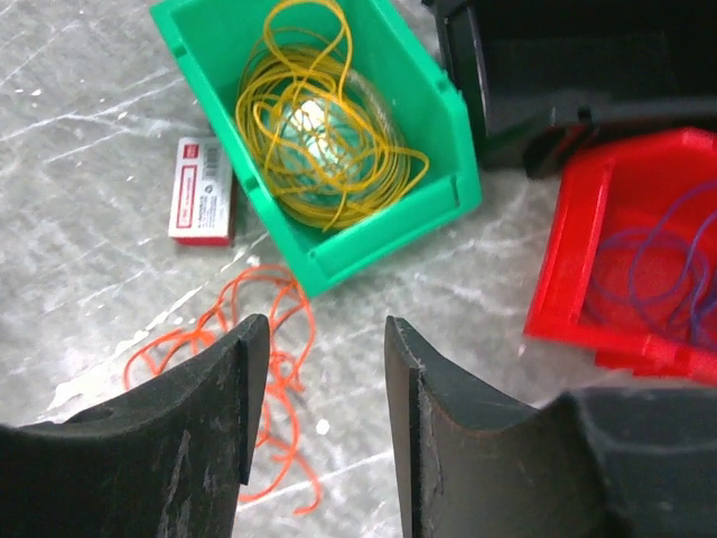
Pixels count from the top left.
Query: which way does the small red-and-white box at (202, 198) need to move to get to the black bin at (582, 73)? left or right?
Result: right
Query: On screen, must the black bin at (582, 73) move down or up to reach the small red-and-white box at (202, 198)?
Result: down
